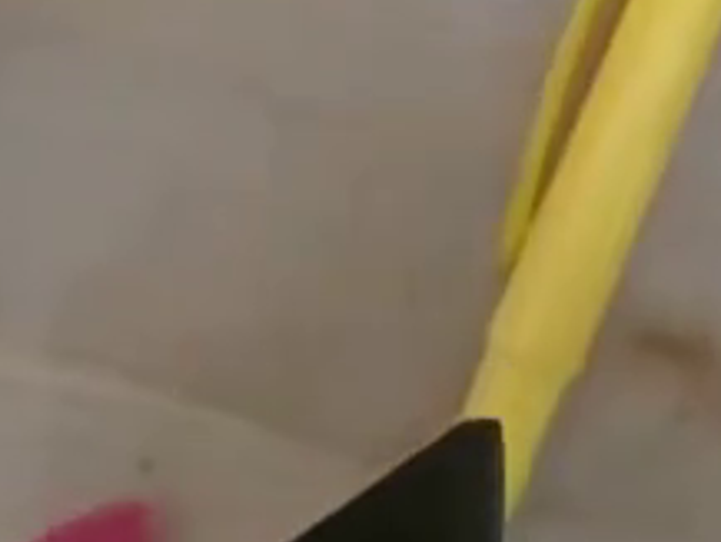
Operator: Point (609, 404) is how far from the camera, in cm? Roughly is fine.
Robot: about 13 cm
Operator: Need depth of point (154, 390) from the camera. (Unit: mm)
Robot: about 131 mm
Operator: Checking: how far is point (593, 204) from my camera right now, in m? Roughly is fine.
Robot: about 0.12 m
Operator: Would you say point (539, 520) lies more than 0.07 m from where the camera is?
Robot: yes
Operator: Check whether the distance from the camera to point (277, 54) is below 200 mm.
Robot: yes
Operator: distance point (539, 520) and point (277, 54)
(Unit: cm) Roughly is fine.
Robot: about 6 cm
